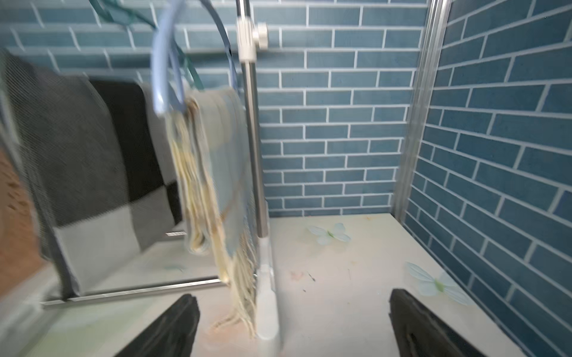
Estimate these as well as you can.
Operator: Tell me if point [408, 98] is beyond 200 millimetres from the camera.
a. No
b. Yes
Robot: b.
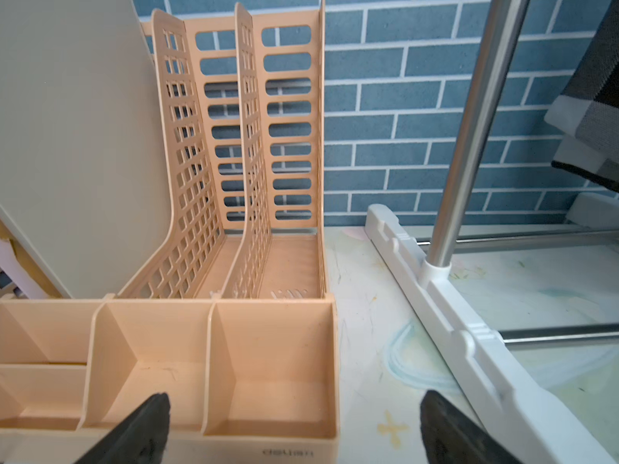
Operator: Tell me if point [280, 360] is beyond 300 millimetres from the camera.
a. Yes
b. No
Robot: b.
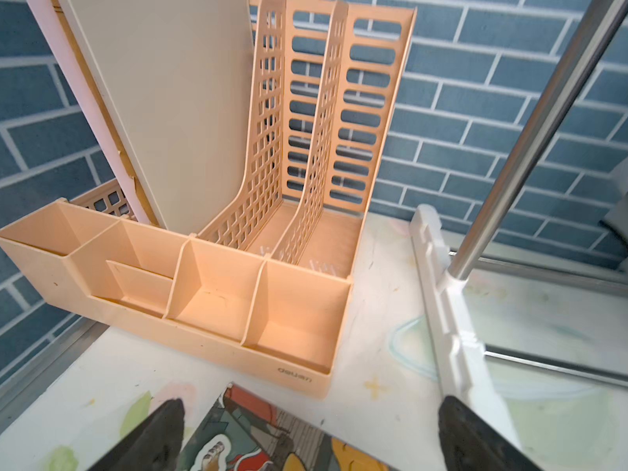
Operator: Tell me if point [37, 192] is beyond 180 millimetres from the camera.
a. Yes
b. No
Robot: a.
